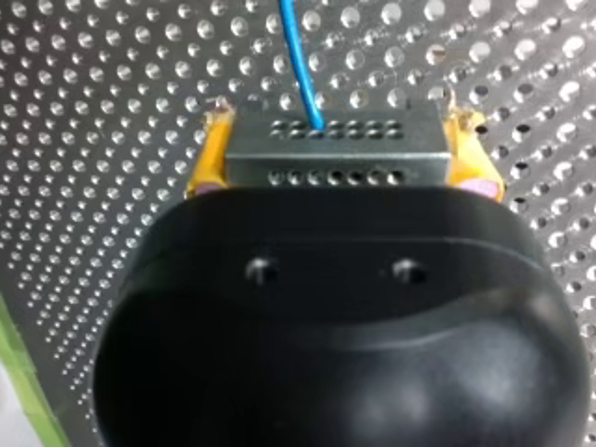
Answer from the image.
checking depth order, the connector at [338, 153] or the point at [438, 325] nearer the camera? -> The point at [438, 325]
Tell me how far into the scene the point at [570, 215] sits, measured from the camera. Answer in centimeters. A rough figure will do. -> 28 centimetres
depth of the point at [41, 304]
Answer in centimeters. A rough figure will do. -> 46 centimetres
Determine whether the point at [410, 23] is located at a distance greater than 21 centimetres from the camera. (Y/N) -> Y
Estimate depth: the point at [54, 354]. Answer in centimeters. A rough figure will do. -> 48 centimetres
